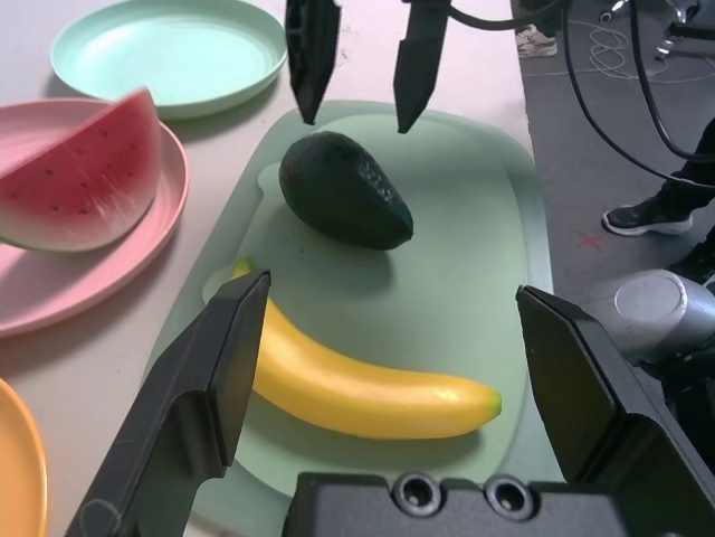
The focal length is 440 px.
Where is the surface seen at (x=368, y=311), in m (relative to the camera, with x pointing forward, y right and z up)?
(0.255, 0.006, -0.023)

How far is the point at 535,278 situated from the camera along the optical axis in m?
0.267

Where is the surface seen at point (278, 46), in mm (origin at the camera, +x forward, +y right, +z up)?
(393, -70, 201)

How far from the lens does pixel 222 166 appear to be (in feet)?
1.050

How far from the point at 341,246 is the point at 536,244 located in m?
0.126

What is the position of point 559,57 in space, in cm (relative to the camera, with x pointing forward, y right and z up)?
(196.6, 90.6, 96.0)

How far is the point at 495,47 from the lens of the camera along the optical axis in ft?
1.465

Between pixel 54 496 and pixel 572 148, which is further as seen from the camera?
pixel 572 148

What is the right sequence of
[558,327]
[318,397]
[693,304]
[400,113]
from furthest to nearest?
[693,304] → [400,113] → [318,397] → [558,327]

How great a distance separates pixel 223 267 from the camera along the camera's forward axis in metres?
0.269

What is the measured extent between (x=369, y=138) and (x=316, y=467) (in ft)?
0.811

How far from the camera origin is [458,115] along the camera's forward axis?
0.376 meters

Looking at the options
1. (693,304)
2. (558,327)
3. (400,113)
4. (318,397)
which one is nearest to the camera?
(558,327)

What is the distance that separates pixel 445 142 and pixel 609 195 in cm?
131.4

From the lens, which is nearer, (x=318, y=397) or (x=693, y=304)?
(x=318, y=397)

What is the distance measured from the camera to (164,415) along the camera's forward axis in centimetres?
7.3

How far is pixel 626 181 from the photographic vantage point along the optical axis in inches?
57.49

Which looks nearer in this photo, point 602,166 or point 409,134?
point 409,134

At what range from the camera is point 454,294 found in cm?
26.2

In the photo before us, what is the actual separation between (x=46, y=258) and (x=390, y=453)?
230 millimetres

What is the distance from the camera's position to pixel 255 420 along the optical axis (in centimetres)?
21.4

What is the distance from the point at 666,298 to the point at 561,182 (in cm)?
114.2

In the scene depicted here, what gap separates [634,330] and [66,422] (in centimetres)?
48.7
